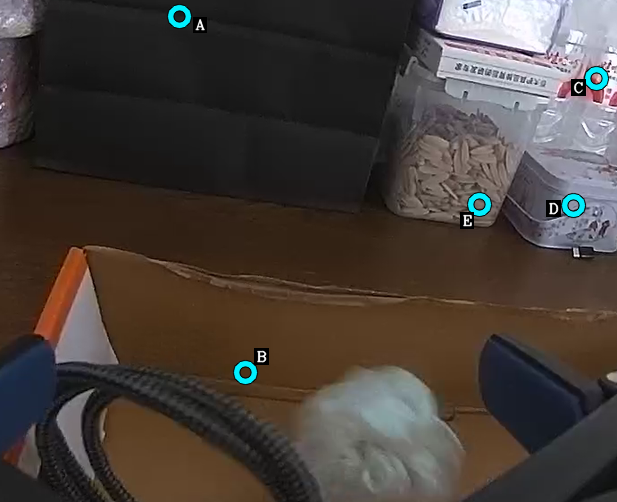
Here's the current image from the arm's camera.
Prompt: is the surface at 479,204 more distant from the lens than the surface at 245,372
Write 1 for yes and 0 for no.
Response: 1

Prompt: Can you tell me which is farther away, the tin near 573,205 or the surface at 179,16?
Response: The tin near 573,205

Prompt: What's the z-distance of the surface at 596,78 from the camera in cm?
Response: Roughly 55.5 cm

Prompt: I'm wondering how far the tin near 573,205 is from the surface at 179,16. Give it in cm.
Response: Roughly 34.2 cm

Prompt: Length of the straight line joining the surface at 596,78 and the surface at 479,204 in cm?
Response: Roughly 17.4 cm

